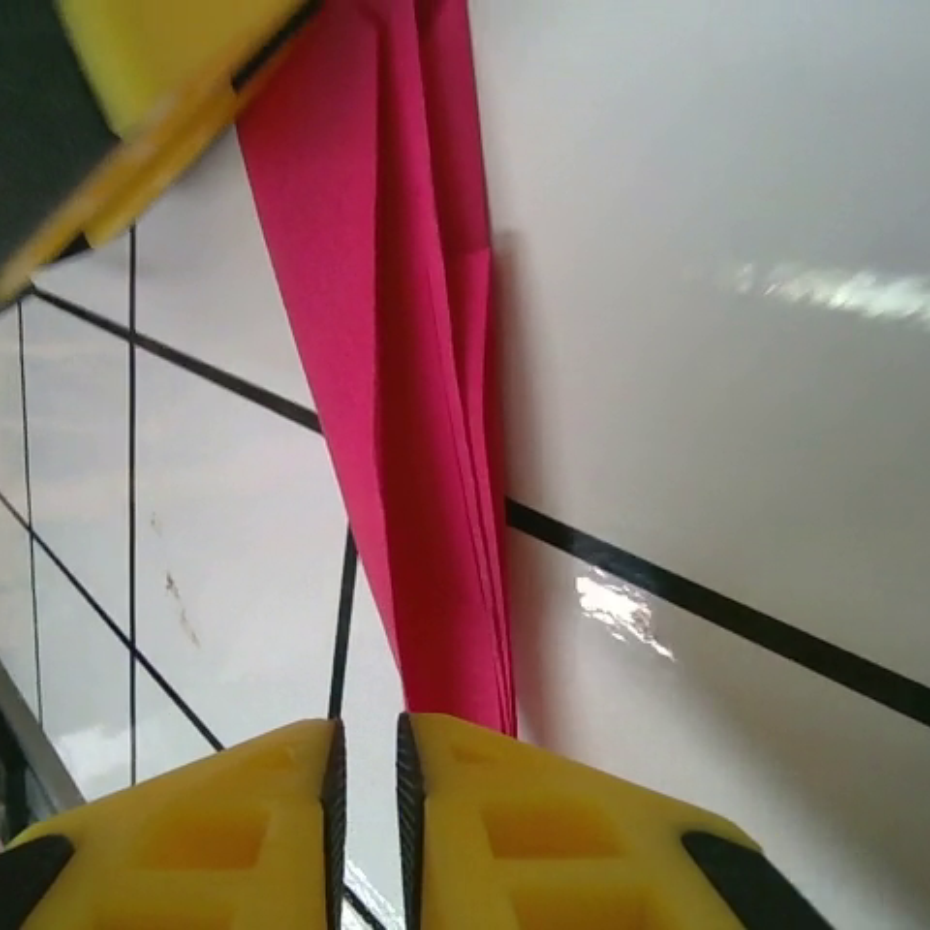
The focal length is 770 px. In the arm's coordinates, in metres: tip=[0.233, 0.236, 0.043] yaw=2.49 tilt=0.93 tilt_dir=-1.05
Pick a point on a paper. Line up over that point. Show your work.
Paper: at (363, 134)
Where the gripper would land: (551, 678)
Offset right in the picture ≈ -0.029 m
Offset up in the picture ≈ 0.082 m
Picture right, in the arm's axes = (cos(yaw), sin(yaw)) = (cos(2.49), sin(2.49)) = (-0.795, 0.606)
Picture up, in the arm's axes = (-sin(yaw), cos(yaw)) = (-0.606, -0.795)
Move = offset right × picture right + offset up × picture up = -0.029 × (-0.795, 0.606) + 0.082 × (-0.606, -0.795) = (-0.027, -0.083) m
New position = tip + move = (0.233, 0.236) + (-0.027, -0.083) = (0.206, 0.153) m
Distance to move = √((-0.027)² + (-0.083)²) = 0.087 m
Lined up already (within 0.02 m)? 0.087 ≥ 0.02, so no
